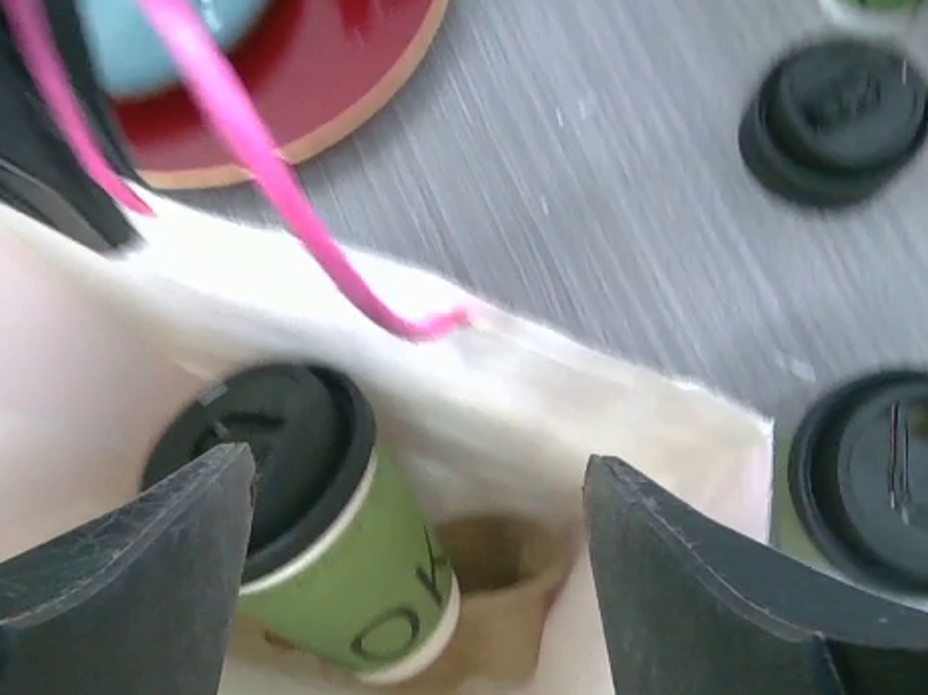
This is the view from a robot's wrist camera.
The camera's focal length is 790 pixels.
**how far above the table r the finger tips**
The drop is 10.5 in.

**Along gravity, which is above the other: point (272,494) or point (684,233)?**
Point (272,494) is higher.

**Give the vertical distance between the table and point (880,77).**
It's 1.8 in up.

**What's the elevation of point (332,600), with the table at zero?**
It's 5.9 in up.

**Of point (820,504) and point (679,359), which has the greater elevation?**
It's point (820,504).

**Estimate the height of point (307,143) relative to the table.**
Its height is 0.9 in.

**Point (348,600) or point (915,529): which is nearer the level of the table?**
Point (915,529) is lower.

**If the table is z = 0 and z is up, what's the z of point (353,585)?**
Its height is 5.9 in.

